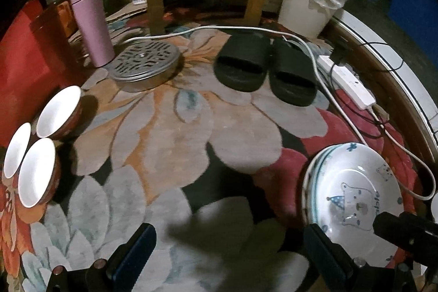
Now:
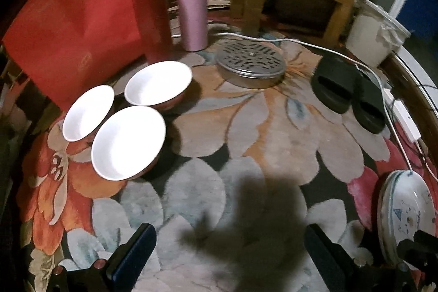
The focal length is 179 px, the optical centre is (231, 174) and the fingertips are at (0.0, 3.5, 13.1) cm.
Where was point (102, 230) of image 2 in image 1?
[38, 250]
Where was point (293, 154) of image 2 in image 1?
[175, 153]
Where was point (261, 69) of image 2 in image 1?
[145, 69]
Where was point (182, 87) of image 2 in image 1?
[71, 112]
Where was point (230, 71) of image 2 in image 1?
[117, 80]
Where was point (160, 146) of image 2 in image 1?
[51, 173]
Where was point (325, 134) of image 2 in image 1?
[222, 120]
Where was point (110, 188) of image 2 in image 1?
[38, 213]
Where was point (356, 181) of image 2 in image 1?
[268, 169]
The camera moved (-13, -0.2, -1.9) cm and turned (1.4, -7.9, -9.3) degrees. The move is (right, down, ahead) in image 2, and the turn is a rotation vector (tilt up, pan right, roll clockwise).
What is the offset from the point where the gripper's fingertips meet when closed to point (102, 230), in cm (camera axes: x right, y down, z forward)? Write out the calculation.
Same point in image 1: (38, 250)
Lens distortion: too large to triangulate
Depth by eye ≈ 19.6 cm
Right of the camera ≈ -18.4 cm
Down from the camera ≈ 7.9 cm
From the fingertips = (right, down, depth) − fingertips = (-18.4, 7.9, 19.6) − (0.0, 3.5, 13.1) = (-18.4, 4.4, 6.5) cm
Would closing now pinch that exact spot? no
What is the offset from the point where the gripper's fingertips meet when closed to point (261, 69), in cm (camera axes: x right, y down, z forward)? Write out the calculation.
Same point in image 1: (145, 69)
Lens distortion: too large to triangulate
Depth by eye ≈ 27.1 cm
Right of the camera ≈ 5.1 cm
Down from the camera ≈ -18.2 cm
From the fingertips = (right, down, depth) − fingertips = (5.1, -18.2, 27.1) − (0.0, 3.5, 13.1) = (5.1, -21.7, 14.0) cm
Would closing now pinch that exact spot? no
